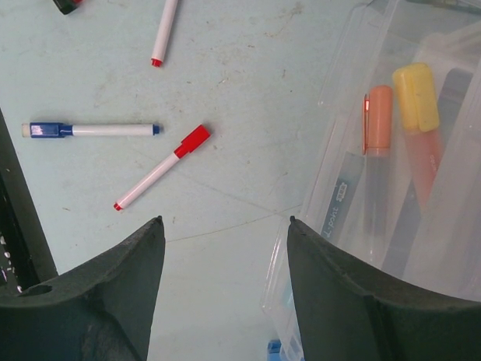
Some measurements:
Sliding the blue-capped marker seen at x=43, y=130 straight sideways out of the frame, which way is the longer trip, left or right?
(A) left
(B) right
B
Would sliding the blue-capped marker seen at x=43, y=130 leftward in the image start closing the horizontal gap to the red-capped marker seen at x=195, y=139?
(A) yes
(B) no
B
